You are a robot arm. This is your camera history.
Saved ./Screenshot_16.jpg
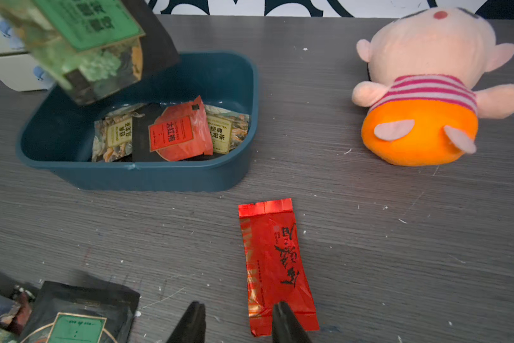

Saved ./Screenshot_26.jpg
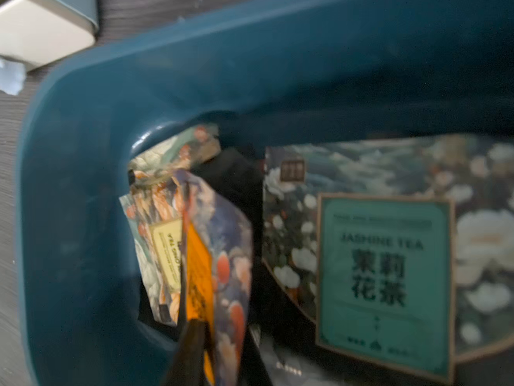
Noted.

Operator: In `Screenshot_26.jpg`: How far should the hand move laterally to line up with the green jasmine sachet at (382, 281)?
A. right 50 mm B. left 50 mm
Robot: A.
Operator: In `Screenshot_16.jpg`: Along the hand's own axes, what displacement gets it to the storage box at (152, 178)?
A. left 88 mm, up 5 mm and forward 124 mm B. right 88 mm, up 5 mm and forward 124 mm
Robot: A.
